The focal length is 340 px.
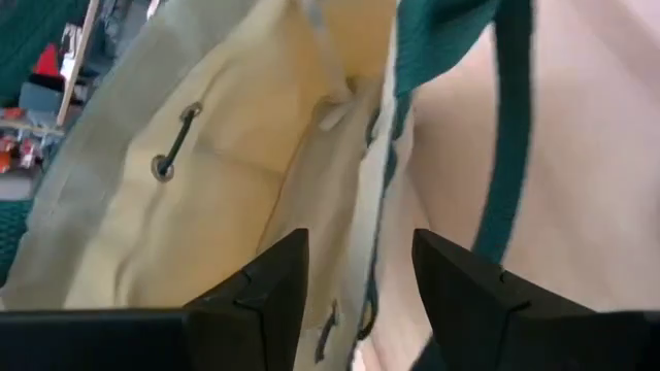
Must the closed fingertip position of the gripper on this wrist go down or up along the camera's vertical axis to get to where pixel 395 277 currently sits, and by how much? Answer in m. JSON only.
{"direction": "down", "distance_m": 0.040}

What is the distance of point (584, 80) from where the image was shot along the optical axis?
6.17 inches

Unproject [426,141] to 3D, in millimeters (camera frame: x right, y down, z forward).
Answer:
(60, -30, 212)

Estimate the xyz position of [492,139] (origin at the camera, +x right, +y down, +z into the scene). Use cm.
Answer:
(8.8, -2.7, 18.4)

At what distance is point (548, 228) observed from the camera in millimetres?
161

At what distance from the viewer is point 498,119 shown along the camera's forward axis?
0.177 m

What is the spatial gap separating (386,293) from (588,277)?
0.373ft

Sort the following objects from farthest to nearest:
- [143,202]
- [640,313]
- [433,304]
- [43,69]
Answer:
[43,69] > [143,202] > [433,304] > [640,313]

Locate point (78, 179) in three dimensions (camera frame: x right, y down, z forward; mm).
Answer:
(-76, -3, 99)

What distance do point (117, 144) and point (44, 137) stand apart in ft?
9.495

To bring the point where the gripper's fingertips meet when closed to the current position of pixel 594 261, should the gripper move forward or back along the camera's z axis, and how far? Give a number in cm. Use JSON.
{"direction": "forward", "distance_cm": 3.8}

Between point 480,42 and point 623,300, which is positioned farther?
point 480,42

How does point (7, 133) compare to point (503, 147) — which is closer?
point (503, 147)

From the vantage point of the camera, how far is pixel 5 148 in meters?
2.312

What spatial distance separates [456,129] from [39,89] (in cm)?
263.5

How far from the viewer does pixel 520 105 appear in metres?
0.172

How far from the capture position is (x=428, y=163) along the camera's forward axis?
0.210 metres

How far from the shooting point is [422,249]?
0.096m

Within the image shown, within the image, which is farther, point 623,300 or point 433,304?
point 623,300

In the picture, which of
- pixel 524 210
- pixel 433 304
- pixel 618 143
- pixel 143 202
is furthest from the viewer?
pixel 524 210

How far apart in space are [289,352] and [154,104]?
3.51 inches

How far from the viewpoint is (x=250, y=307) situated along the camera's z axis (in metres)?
0.060

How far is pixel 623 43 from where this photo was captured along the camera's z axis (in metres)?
0.148

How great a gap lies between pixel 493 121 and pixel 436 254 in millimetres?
128

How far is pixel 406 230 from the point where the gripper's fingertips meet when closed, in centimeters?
11.5

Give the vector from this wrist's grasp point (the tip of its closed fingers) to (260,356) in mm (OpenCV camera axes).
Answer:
(-23, 11, -49)
